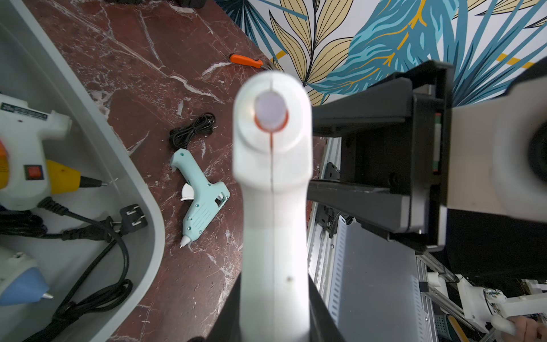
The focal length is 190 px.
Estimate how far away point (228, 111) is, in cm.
43.7
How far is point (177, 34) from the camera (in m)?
0.426
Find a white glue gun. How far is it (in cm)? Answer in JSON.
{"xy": [282, 322], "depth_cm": 6.0}
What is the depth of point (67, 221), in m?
0.224
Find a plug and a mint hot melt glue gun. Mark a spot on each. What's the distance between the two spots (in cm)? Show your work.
Plug: pixel (134, 220), depth ≈ 20.8 cm
Mint hot melt glue gun: pixel (209, 195), depth ≈ 32.1 cm
Gap across the image ≈ 4.7 cm
Depth gap = 32.1 − 20.8 = 11.3 cm
Distance = √(gap across the image² + depth gap²) = √(4.7² + 11.3²) = 12.2 cm
